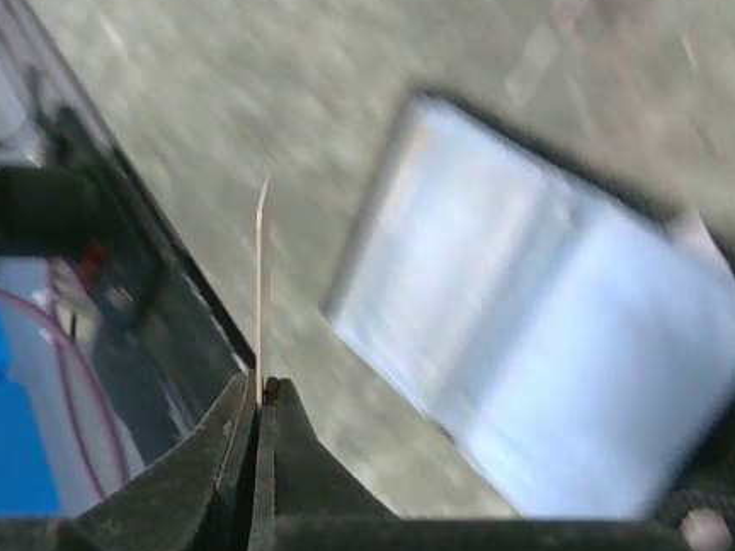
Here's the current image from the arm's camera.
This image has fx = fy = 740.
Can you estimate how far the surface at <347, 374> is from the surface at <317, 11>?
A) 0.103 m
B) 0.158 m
B
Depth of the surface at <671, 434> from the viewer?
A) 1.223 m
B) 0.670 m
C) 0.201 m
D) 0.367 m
C
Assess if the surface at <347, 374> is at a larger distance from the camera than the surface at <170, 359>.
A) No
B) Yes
A
